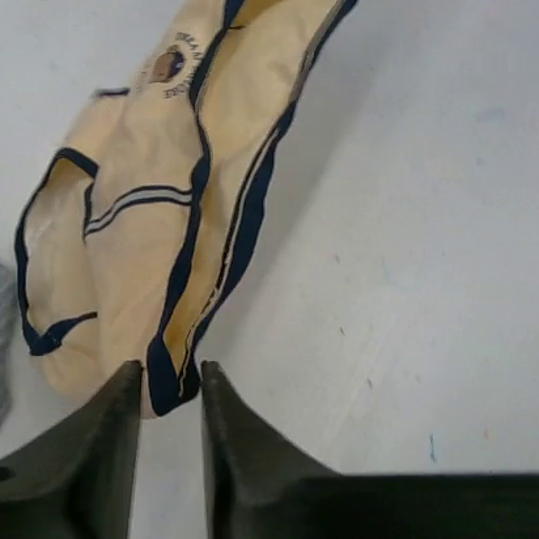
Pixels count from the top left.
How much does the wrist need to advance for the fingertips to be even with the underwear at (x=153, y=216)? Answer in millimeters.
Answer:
61
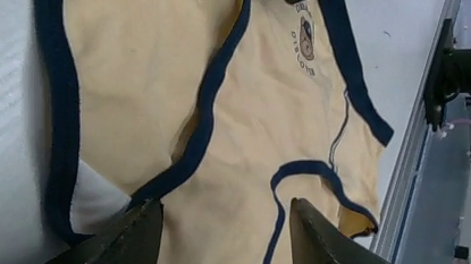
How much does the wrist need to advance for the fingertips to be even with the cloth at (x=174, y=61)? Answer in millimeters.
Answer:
44
